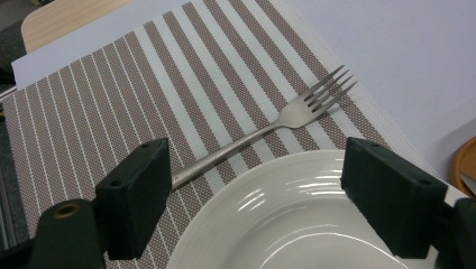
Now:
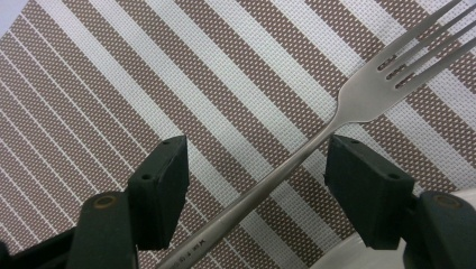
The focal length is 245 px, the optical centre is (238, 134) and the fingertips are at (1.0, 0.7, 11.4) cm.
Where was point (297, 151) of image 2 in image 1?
[250, 136]
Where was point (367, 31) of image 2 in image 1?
[300, 80]
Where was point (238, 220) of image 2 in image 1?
[203, 170]
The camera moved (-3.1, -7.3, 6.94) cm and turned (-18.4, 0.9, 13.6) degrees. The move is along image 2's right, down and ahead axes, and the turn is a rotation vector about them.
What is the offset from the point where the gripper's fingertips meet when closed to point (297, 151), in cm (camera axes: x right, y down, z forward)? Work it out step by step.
Match in image 1: (250, 136)
Lens distortion: small
Corrected for the turn = (250, 136) rotated by (18.4, -0.9, -13.6) degrees = (237, 53)
Disparity in y = 53 − 151 = -98 px
Pixels from centre = 53 − 134 = -81 px
Depth = (focal length × move down − pixels from centre × move ahead) ÷ disparity = (245 × (-7.3) − (-81) × 6.94) ÷ (-98) = (-1788.5 − (-562.14)) ÷ (-98) = -1226.36 ÷ (-98) = 12.5 cm
Right of the camera = (x − centre x) × depth ÷ focal length = (297 − 238) × 12.5 ÷ 245 = 3.0 cm
Down from the camera = (y − centre y) × depth ÷ focal length = (151 − 134) × 12.5 ÷ 245 = 0.9 cm
Offset = (right, down, depth) − fingertips = (3.0, 0.9, 12.5) − (1.0, 0.7, 11.4) = (2.0, 0.2, 1.1) cm
Is that point where the fingertips would close? maybe
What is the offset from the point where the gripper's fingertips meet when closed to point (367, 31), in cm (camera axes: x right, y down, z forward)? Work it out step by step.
Match in image 1: (300, 80)
Lens distortion: small
Corrected for the turn = (300, 80) rotated by (18.4, -0.9, -13.6) degrees = (278, -27)
Disparity in x = 278 − 367 = -89 px
Pixels from centre = 278 − 238 = 40 px
Depth = (focal length × move right − pixels from centre × move ahead) ÷ disparity = (245 × (-3.1) − 40 × 6.94) ÷ (-89) = (-759.5 − 277.6) ÷ (-89) = -1037.1 ÷ (-89) = 11.7 cm
Right of the camera ≈ 6.3 cm
Down from the camera ≈ -5.0 cm
Offset = (right, down, depth) − fingertips = (6.3, -5.0, 11.7) − (1.0, 0.7, 11.4) = (5.3, -5.7, 0.3) cm
Is that point where the fingertips would close? no
